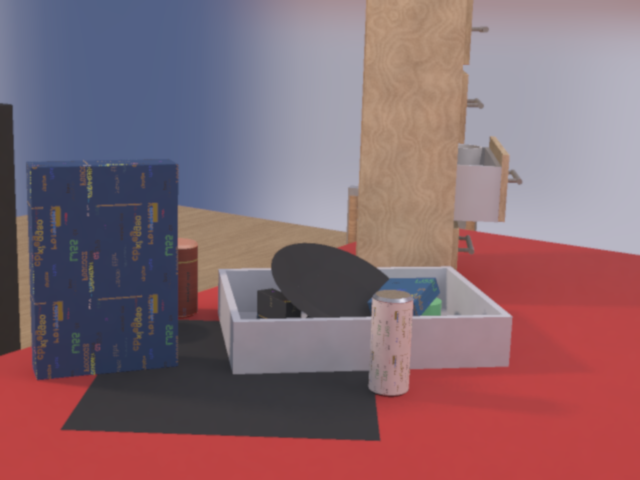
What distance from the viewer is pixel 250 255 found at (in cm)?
594.3

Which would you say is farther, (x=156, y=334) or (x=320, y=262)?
(x=320, y=262)

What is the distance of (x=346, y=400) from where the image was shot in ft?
4.241

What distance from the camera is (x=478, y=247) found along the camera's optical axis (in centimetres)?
222.8

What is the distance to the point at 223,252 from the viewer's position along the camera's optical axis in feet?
19.679

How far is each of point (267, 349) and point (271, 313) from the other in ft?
0.406

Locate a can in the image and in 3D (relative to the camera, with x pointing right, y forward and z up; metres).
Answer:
(390,343), at (0.091, 1.289, -0.134)

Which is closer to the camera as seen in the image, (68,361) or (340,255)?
(68,361)

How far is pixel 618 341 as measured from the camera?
157.9cm

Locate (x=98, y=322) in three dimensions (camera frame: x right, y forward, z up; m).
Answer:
(-0.299, 1.343, -0.111)

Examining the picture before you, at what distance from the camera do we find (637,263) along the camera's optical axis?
6.961 ft

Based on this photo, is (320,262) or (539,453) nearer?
(539,453)

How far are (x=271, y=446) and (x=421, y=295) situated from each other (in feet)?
1.361

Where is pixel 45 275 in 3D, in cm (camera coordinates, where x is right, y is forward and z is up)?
(-35.9, 130.3, -4.6)

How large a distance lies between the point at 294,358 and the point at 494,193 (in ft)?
1.795

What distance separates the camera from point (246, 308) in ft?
5.449

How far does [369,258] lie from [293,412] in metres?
0.559

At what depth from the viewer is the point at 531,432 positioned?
1.210m
